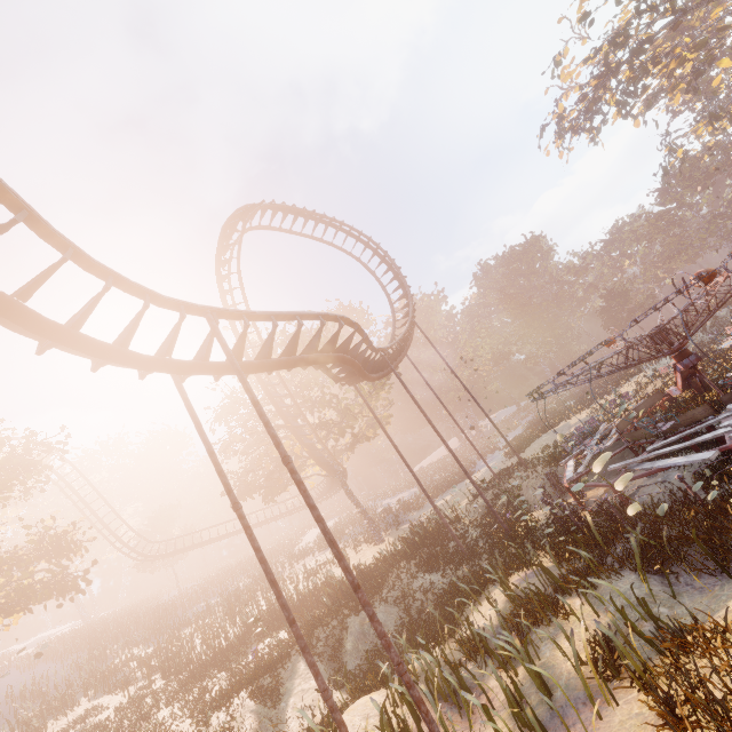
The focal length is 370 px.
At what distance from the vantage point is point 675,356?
42.5ft

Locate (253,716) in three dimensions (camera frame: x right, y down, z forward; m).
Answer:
(-3.53, 10.97, 11.45)

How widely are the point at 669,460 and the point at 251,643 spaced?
807 inches

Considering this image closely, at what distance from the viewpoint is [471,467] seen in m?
43.5

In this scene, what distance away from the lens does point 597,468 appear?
7.97 m

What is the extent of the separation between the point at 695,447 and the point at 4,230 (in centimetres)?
1678

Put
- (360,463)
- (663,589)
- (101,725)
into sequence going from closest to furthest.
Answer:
(663,589) → (101,725) → (360,463)

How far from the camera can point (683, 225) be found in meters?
54.7

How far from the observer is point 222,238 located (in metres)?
21.7

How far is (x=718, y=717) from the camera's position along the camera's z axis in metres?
4.30

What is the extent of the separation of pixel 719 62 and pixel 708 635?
43.2 metres

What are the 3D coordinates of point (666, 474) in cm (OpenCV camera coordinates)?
(909, 327, 1109)

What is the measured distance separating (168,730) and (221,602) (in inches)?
656

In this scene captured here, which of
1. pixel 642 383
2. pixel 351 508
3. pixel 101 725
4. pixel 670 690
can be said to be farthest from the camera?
pixel 351 508

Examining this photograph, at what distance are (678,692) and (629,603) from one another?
5.56ft

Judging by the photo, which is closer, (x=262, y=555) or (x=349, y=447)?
(x=262, y=555)

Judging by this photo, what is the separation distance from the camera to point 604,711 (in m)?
5.33

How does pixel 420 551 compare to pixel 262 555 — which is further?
pixel 420 551

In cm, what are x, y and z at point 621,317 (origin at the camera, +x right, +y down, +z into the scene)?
(3394, -645, 4859)

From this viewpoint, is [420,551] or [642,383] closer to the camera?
[420,551]

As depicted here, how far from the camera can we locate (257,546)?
7973 millimetres

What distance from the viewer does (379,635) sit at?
6.24 metres

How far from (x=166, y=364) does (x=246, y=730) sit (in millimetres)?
11456
